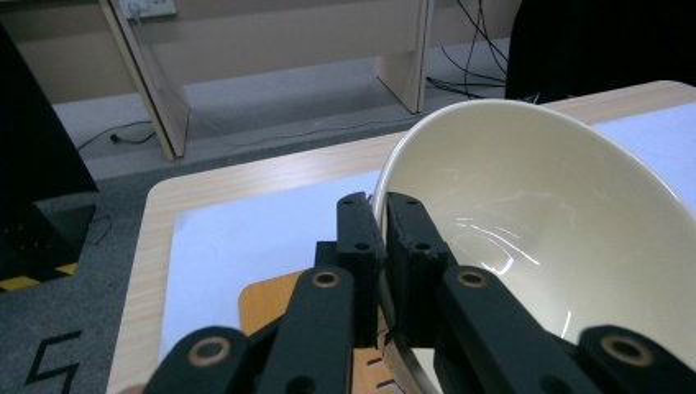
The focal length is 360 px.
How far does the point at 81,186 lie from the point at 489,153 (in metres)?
1.42

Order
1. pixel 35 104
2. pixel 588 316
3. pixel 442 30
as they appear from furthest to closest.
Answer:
pixel 442 30 > pixel 35 104 > pixel 588 316

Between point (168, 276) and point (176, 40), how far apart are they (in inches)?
52.51

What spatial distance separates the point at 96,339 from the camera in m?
0.96

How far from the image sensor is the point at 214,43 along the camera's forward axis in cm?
138.3

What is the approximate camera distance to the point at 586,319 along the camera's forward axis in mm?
137

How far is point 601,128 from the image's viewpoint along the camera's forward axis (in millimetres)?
435

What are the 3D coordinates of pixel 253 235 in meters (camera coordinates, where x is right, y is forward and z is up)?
(-0.085, 0.324, -0.034)

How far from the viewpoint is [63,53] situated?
1.27 metres

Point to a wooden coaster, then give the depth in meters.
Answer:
(265, 301), 0.267 meters

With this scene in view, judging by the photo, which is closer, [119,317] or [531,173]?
[531,173]

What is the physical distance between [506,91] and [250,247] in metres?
1.59

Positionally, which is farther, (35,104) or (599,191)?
(35,104)

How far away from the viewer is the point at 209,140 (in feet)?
5.80

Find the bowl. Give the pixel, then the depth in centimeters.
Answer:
[557,222], 15.1 centimeters

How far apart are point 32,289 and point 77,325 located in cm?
25.7

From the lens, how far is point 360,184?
374 millimetres

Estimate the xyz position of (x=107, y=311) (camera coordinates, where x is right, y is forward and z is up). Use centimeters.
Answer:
(-69.9, 103.1, -33.1)

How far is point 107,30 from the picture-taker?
49.67 inches
